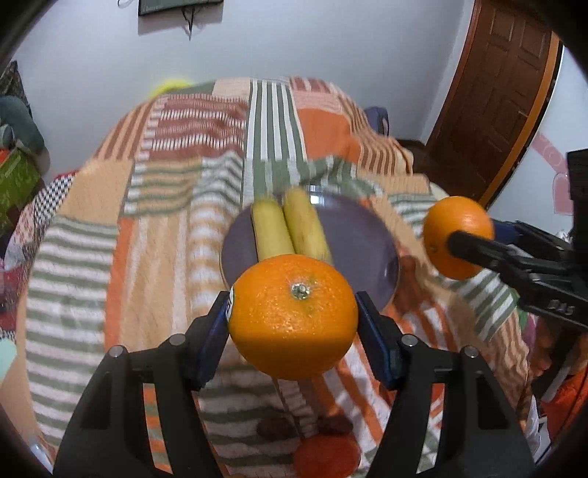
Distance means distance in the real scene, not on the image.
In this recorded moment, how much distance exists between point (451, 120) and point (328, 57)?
51.26 inches

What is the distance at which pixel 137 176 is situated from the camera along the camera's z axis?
277 millimetres

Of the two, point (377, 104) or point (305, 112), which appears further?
point (377, 104)

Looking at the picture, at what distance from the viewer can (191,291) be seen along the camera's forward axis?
19.7 cm

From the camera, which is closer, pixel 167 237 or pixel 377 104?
pixel 167 237

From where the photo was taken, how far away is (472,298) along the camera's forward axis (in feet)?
0.680

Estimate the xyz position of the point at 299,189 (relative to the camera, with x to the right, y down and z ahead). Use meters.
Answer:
(0.006, -0.057, 0.263)

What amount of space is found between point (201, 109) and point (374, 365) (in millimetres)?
448

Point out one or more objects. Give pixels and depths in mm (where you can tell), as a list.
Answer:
- striped patchwork blanket [165,221]: 260 mm
- red fruit [325,456]
- purple plate [360,250]: 251 mm
- brown door [489,96]

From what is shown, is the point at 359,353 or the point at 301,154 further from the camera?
the point at 301,154

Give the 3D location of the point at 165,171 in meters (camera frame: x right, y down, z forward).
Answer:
(-0.195, -0.101, 0.294)

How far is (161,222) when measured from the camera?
0.257 metres

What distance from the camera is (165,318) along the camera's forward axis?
7.41 inches

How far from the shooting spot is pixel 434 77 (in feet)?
4.269

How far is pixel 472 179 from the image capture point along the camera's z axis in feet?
4.853

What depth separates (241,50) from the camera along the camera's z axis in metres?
0.832

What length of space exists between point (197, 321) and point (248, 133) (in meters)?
0.375

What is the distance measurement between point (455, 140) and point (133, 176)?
2.244 meters
